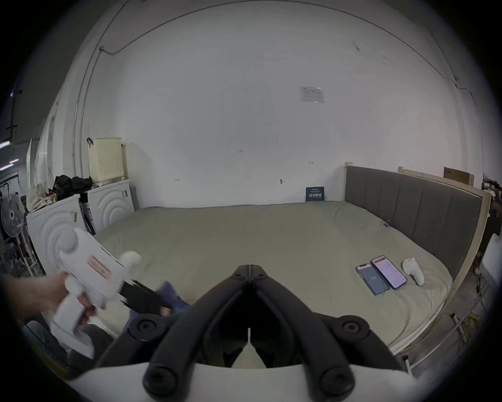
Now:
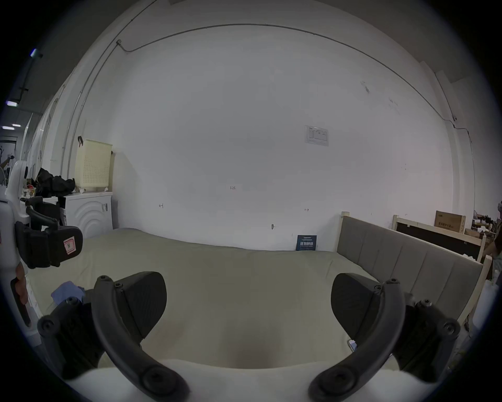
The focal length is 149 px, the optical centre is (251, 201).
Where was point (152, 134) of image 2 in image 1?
[157, 119]
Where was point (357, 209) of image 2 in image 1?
[360, 160]
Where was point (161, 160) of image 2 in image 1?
[170, 139]
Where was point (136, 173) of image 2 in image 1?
[149, 157]
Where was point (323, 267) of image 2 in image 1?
[331, 211]
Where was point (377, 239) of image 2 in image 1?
[377, 181]
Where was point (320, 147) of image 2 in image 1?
[315, 104]
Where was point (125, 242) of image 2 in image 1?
[149, 217]
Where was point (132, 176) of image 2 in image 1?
[146, 160]
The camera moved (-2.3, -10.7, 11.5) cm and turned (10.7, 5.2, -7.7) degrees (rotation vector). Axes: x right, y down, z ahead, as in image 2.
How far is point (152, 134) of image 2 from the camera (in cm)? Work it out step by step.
In image 1: (157, 119)
Lens distortion: too large to triangulate
Depth by eye ≈ 110.2 cm
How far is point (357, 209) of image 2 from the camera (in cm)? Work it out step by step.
In image 1: (360, 160)
Lens distortion: too large to triangulate
Depth by eye ≈ 116.2 cm
